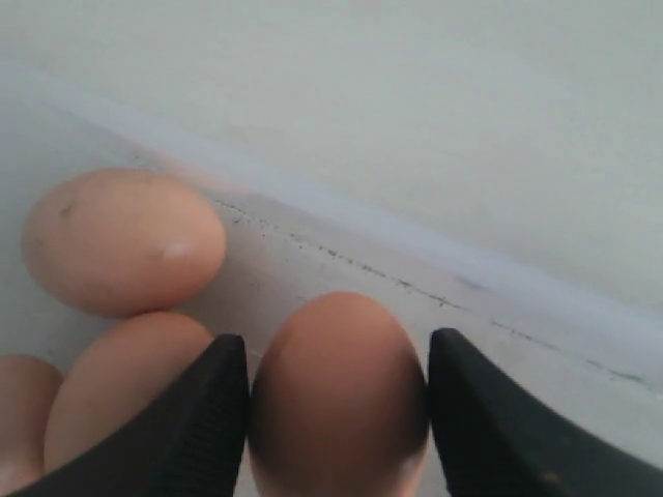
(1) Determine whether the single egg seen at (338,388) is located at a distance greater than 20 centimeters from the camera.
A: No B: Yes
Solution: A: No
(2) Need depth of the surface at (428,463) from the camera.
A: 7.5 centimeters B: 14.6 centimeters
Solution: B: 14.6 centimeters
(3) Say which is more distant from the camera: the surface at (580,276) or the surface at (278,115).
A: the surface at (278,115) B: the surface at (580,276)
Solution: A: the surface at (278,115)
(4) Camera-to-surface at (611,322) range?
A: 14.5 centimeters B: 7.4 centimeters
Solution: A: 14.5 centimeters
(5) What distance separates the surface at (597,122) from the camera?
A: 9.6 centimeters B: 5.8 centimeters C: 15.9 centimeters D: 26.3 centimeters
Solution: C: 15.9 centimeters
